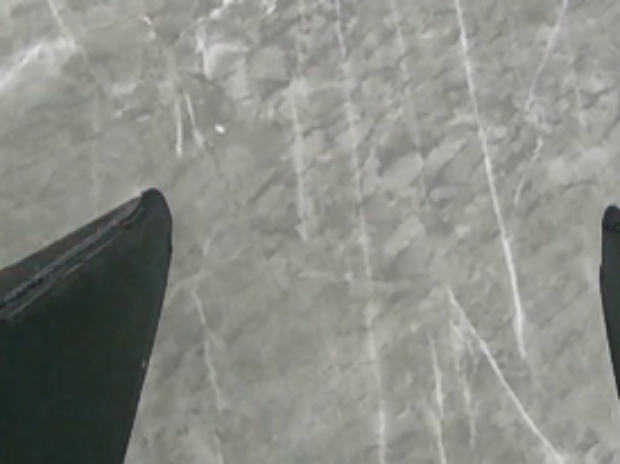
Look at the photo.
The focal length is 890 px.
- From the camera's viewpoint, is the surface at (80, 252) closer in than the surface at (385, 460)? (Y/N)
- Y
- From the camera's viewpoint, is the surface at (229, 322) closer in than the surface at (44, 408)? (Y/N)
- N
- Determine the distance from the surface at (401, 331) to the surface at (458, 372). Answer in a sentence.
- I get 32mm.
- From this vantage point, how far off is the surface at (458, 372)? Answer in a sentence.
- Its depth is about 398mm.
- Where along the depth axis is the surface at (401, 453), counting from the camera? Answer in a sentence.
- It's 376mm away.
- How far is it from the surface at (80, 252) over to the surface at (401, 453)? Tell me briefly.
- Somewhere around 278mm.
